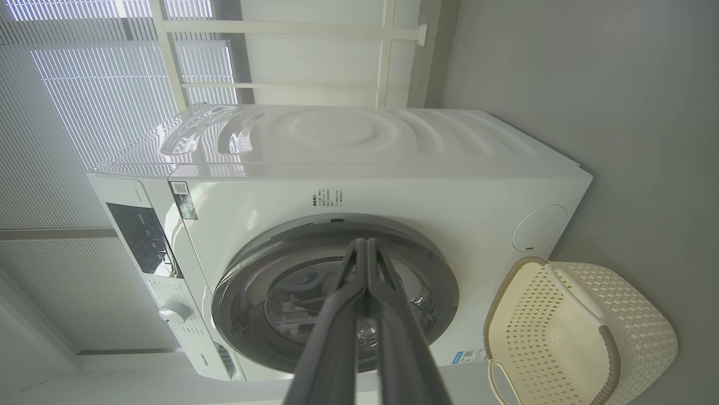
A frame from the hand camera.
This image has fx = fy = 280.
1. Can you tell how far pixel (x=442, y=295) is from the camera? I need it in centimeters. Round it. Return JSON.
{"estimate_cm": 52}
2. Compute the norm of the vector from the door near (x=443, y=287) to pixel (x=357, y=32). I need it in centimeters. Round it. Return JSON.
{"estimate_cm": 110}
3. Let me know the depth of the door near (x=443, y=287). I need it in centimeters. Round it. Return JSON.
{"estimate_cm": 51}
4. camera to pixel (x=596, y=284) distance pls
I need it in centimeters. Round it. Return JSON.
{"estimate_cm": 40}
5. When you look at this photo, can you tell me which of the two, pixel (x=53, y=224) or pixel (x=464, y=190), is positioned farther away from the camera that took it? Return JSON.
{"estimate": "pixel (x=53, y=224)"}
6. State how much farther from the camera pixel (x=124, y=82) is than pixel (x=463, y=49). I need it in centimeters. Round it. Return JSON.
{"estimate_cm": 29}
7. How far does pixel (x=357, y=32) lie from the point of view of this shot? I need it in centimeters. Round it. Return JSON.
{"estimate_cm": 111}
